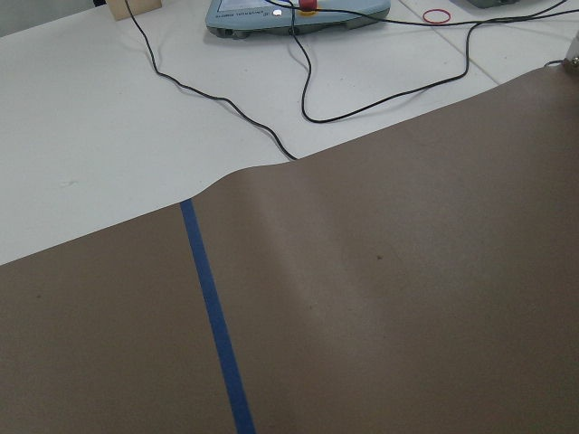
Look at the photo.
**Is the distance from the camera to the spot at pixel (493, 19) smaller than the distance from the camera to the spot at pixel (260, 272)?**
no

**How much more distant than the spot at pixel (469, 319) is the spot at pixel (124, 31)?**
approximately 0.507m

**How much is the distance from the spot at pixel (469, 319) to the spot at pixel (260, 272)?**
approximately 0.141m

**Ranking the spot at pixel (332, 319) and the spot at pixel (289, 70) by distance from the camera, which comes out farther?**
the spot at pixel (289, 70)

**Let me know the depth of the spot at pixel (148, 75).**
approximately 0.667m

